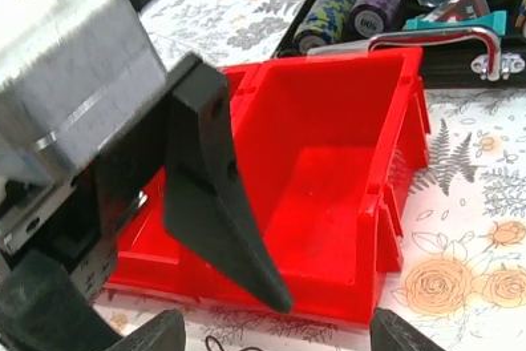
How far laterally do the gripper fingers have to travel to be aligned with the black case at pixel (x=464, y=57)?
A. 135mm to the right B. 135mm to the left
A. 135mm to the right

How far laterally do the gripper fingers have to travel to be aligned with the red tray at pixel (x=331, y=130)?
A. 40mm to the right B. 40mm to the left
A. 40mm to the right

Is the black case beyond where the jaws end up after a 100mm advance along their pointing direction?
A. No B. Yes
B. Yes

